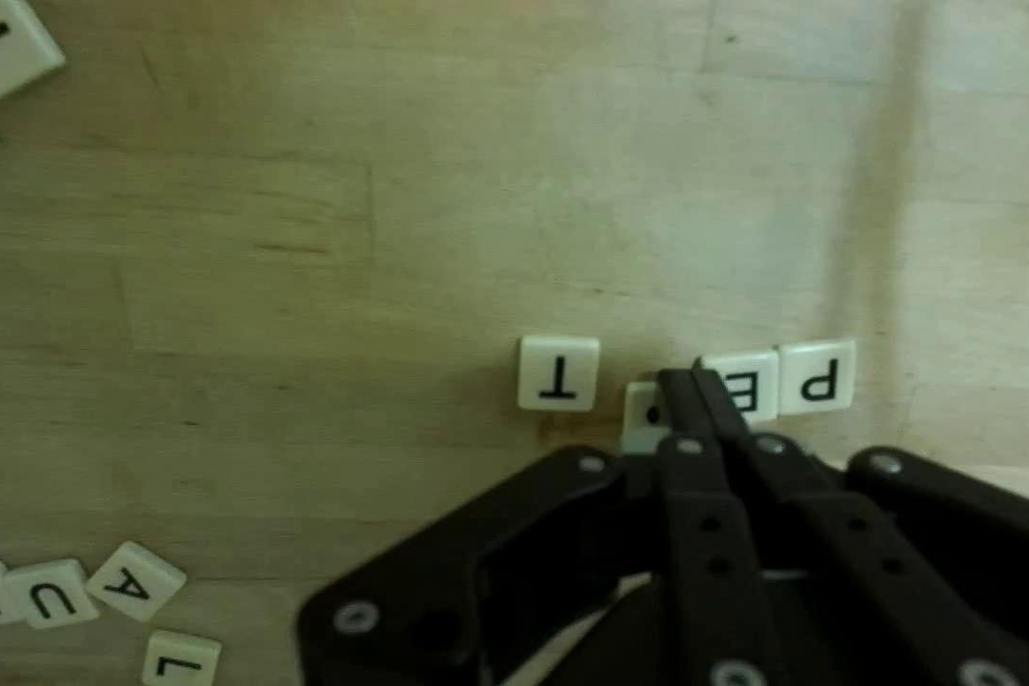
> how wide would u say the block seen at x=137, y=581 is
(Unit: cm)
Maybe 1.9 centimeters.
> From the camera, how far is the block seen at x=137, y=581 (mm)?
Estimated at 186 millimeters.
